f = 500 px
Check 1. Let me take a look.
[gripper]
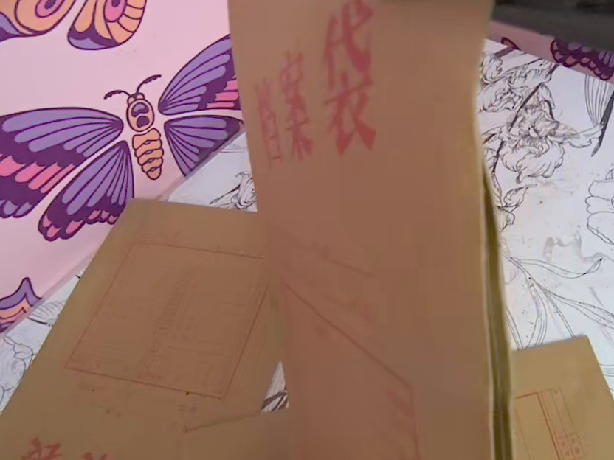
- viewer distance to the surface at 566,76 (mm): 550
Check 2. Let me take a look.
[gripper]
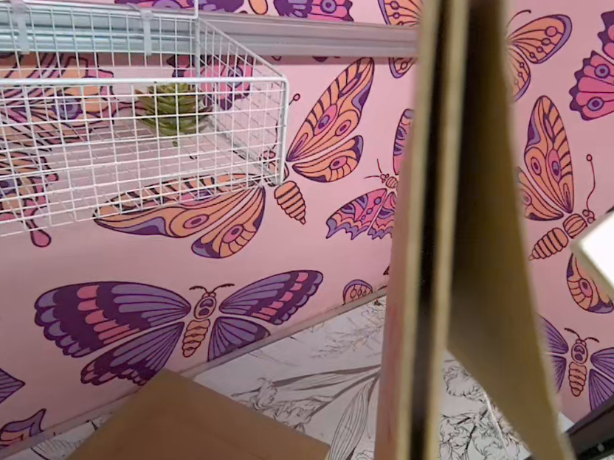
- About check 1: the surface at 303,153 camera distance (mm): 200
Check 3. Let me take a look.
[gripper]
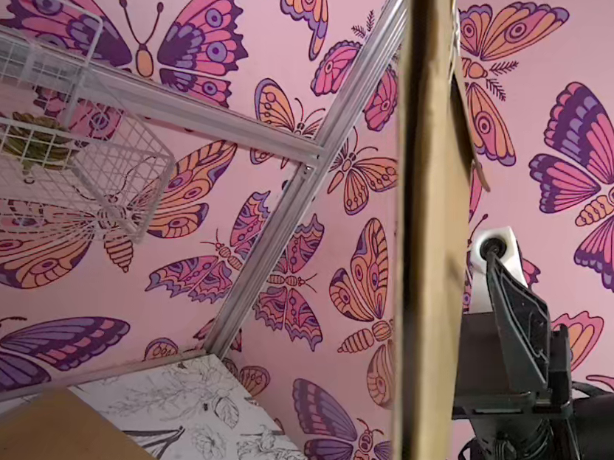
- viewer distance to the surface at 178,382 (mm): 848
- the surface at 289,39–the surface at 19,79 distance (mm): 340
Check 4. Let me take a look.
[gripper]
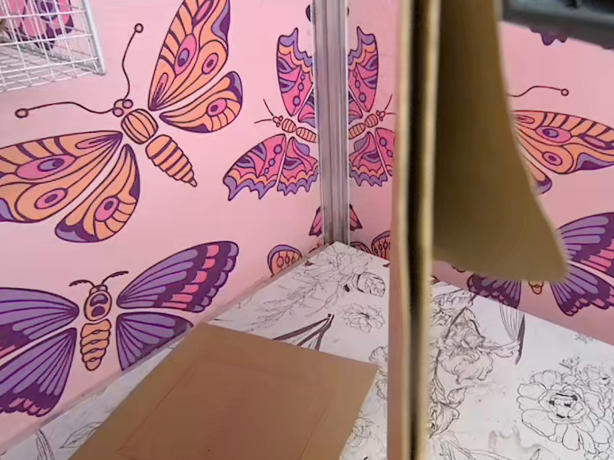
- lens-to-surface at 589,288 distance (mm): 606
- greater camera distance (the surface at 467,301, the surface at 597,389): surface at 467,301
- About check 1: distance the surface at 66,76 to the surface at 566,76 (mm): 520
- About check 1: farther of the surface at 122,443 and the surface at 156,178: surface at 156,178
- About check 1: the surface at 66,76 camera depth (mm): 536
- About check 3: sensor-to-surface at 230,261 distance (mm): 903
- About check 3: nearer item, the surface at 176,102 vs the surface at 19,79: surface at 19,79
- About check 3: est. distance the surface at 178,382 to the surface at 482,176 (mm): 571
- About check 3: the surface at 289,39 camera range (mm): 719
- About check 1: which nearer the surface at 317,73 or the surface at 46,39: surface at 317,73
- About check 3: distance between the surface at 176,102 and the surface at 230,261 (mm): 351
